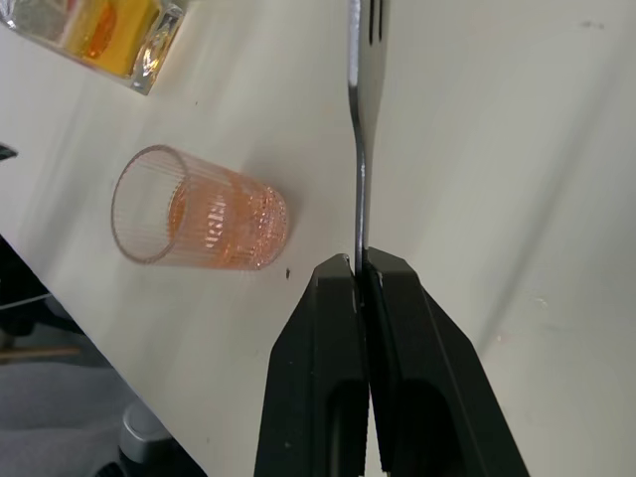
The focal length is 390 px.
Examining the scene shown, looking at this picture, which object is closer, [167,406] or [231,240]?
[231,240]

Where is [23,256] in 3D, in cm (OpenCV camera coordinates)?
(-33.2, 2.4, 43.3)

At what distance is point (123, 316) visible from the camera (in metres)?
0.345

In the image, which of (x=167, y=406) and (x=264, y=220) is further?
(x=167, y=406)

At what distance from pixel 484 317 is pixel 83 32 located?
1.210 ft

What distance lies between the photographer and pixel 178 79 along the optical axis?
13.92 inches

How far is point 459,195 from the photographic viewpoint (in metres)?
0.222

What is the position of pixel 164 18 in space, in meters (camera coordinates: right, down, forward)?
(-0.144, -0.203, 0.359)

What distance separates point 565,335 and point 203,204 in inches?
7.65

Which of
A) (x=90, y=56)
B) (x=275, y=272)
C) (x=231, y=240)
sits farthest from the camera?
(x=90, y=56)

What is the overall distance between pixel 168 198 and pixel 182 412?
0.168 meters

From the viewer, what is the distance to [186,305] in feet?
1.024

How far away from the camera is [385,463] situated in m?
0.067

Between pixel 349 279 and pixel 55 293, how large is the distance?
0.427m

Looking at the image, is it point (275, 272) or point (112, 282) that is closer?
point (275, 272)

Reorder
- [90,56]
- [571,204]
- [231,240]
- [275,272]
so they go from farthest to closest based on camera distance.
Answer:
[90,56] > [275,272] > [231,240] > [571,204]

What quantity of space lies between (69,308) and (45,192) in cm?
14.3

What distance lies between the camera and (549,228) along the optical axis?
0.198 m

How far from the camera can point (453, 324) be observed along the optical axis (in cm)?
7.0

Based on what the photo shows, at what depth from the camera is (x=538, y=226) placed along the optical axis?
20.1 cm

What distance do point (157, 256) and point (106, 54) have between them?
0.236 metres

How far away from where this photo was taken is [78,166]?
0.408 m

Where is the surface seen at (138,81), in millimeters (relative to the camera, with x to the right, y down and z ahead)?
(-171, -146, 366)
